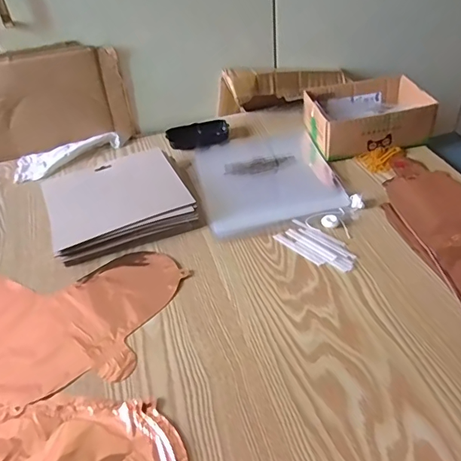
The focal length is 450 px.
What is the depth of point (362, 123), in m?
0.715
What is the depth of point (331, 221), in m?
0.601
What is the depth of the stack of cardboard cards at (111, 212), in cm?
65.7
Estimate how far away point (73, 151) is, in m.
0.768
